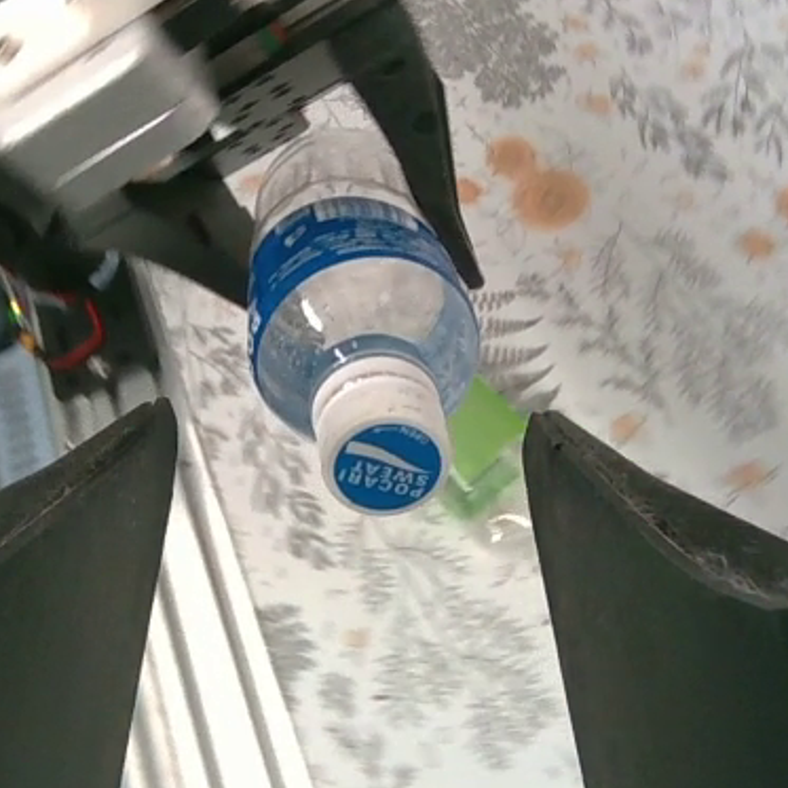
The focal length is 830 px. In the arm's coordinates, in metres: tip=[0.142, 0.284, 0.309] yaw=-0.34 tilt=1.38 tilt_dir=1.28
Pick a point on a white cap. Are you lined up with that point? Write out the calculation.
White cap: at (381, 427)
Spot straight below the gripper: (397, 497)
Offset right in the picture ~ -0.001 m
Offset up in the picture ~ 0.012 m
Picture right, in the arm's axes = (cos(yaw), sin(yaw)) = (cos(-0.34), sin(-0.34)) = (0.943, -0.333)
Picture up, in the arm's axes = (-sin(yaw), cos(yaw)) = (0.333, 0.943)
Move = offset right * picture right + offset up * picture up = -0.001 * (0.943, -0.333) + 0.012 * (0.333, 0.943) = (0.003, 0.012) m
New position = tip + move = (0.142, 0.284) + (0.003, 0.012) = (0.145, 0.296) m
Distance to move = sqrt(0.003**2 + 0.012**2) = 0.012 m
Lined up (within 0.02 m)? 0.012 < 0.02, so yes
